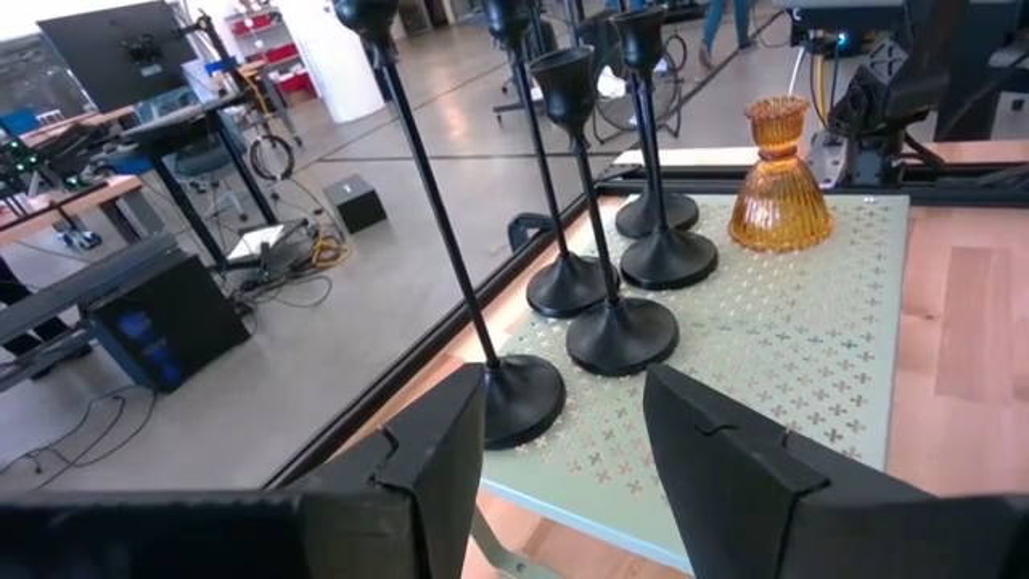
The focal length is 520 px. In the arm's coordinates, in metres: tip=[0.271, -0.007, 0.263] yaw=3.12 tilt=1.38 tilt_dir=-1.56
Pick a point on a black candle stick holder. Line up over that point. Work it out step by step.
Black candle stick holder: at (669, 259)
Spot straight below the gripper: below the picture
Offset right in the picture ≈ 0.075 m
Offset up in the picture ≈ 0.235 m
Picture right, in the arm's axes = (cos(yaw), sin(yaw)) = (cos(3.12), sin(3.12)) = (-1.000, 0.022)
Picture up, in the arm's axes = (-sin(yaw), cos(yaw)) = (-0.022, -1.000)
Move = offset right · picture right + offset up · picture up = 0.075 · (-1.000, 0.022) + 0.235 · (-0.022, -1.000) = (-0.080, -0.233) m
Goal = tip + move = (0.271, -0.007) + (-0.080, -0.233) = (0.191, -0.240) m
Distance to move = √((-0.080)² + (-0.233)²) = 0.246 m
Already lined up (within 0.02 m)? 0.246 ≥ 0.02, so no
